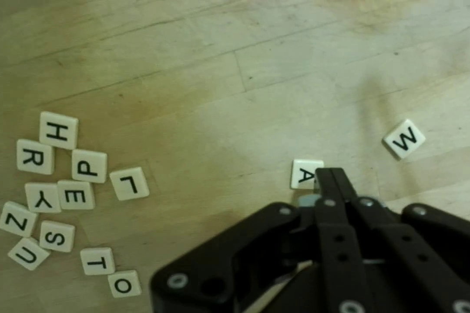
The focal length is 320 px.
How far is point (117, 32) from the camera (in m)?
0.17
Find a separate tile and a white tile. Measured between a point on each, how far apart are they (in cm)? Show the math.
Separate tile: pixel (34, 152), depth ≈ 18.4 cm
White tile: pixel (57, 125), depth ≈ 18.0 cm
Offset in the image plane ≈ 2.2 cm
Depth offset = 18.4 − 18.0 = 0.4 cm
Total distance = √(offset in the image plane² + depth offset²) = √(2.2² + 0.4²) = 2.2 cm
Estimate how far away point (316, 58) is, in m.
0.18
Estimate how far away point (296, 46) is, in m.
0.18
